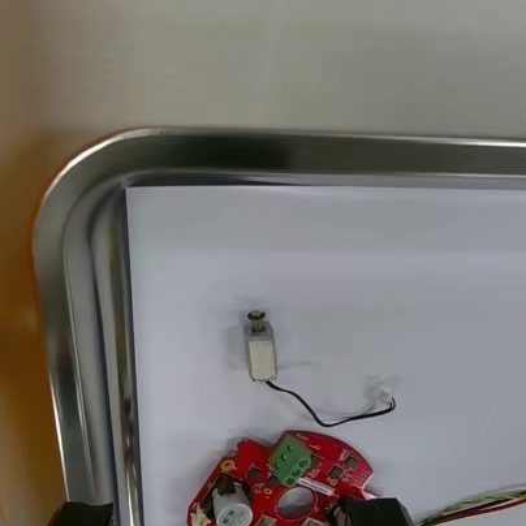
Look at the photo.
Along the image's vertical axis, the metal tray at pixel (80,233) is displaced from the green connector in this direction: up.
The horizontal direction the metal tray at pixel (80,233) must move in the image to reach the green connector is right.
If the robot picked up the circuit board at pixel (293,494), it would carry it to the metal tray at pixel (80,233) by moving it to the left in the frame.
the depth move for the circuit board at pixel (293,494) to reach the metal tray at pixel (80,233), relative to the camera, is closer
